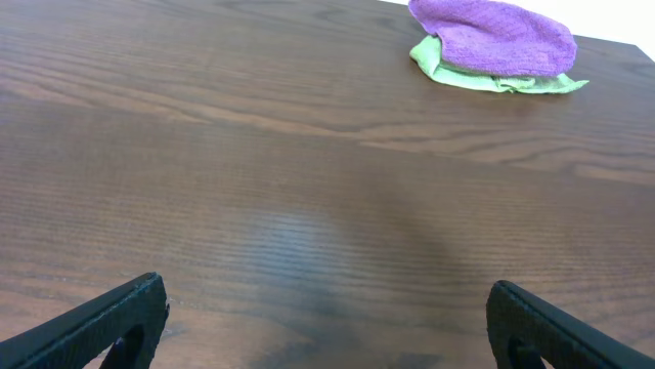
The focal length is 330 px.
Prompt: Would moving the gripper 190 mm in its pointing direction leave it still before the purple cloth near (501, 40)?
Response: yes

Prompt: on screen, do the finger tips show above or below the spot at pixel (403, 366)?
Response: The finger tips appear above the spot at pixel (403, 366) in the frame.

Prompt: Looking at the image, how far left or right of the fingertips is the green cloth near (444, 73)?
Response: My estimate is 14.3 cm right.

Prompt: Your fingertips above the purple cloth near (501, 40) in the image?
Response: No.

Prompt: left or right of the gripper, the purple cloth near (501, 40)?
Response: I'd say right.

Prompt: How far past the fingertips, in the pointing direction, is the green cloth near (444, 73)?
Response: 34.9 cm along the approach axis.

